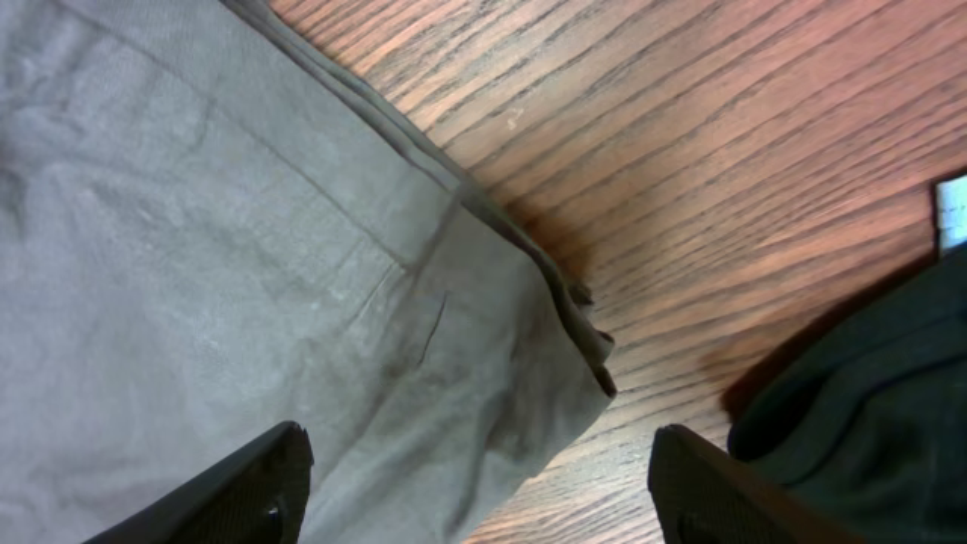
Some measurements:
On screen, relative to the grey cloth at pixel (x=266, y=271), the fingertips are lower.
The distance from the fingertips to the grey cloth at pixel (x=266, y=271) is 14 cm.
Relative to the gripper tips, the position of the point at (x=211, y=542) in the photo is lower.
